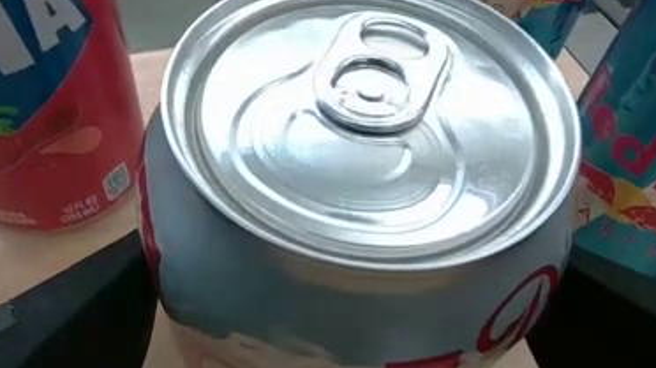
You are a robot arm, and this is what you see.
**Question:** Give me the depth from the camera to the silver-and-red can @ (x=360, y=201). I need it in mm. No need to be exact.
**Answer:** 74 mm

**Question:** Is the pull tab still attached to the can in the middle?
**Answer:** Yes, it is

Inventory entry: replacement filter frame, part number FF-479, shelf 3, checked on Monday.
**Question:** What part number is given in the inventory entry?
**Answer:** FF-479

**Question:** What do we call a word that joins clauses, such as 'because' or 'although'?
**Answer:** It is called a conjunction.

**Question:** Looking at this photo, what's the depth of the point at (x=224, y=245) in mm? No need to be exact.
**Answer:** 73 mm

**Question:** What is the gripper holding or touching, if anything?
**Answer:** A silver drink can, it appears

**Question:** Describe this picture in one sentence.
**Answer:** A silver drink can with a pull tab is seen close up from above, with a red can on the left, a teal can on the right and dark gripper fingers at either side.

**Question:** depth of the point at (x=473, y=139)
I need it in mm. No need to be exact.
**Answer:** 82 mm

